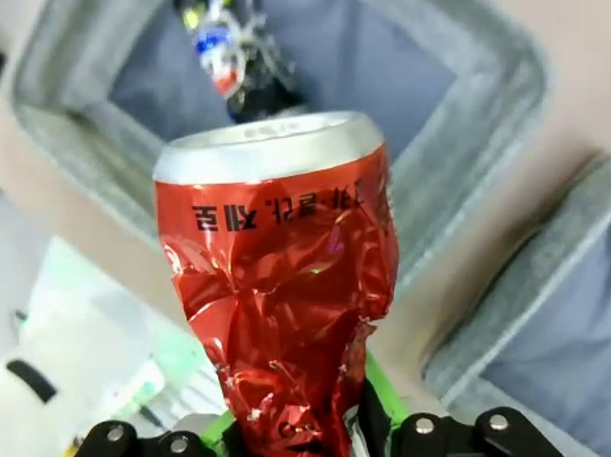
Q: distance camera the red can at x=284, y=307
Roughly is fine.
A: ~11 centimetres
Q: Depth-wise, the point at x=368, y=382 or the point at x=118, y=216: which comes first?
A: The point at x=368, y=382
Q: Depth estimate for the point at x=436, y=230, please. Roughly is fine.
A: ~25 centimetres
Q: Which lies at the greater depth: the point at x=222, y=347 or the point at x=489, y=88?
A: The point at x=489, y=88
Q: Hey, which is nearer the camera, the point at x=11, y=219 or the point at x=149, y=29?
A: The point at x=149, y=29
